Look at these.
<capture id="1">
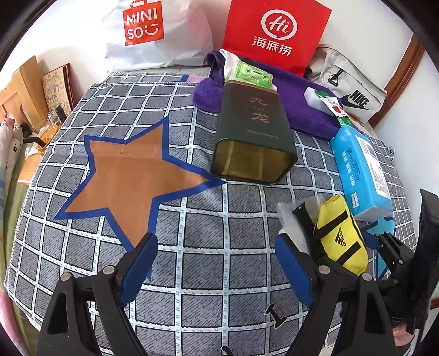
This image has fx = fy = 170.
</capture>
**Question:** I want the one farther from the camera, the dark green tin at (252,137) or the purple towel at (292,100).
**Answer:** The purple towel

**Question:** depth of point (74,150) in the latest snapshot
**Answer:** 16.5cm

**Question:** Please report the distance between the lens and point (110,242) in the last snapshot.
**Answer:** 13.5cm

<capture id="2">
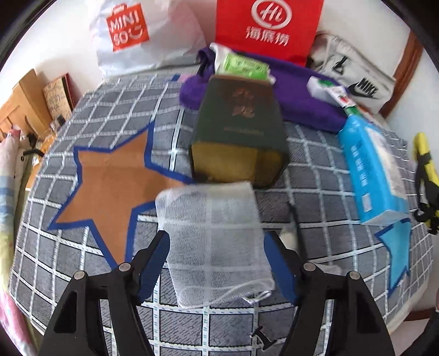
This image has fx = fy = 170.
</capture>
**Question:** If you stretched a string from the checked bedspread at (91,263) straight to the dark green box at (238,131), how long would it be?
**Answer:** 18.2cm

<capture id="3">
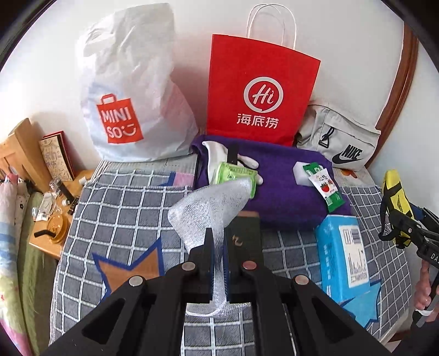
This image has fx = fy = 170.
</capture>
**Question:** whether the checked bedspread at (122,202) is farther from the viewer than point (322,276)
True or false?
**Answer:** True

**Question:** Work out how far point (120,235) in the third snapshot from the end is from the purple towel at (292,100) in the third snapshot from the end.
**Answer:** 38.9cm

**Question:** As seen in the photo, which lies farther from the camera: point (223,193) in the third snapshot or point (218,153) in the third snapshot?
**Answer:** Point (218,153) in the third snapshot

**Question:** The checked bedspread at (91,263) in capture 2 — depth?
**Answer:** 12.0cm

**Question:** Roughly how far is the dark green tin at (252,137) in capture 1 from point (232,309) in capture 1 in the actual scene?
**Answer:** 15.9cm

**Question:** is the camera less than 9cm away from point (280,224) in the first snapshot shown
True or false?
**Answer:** False

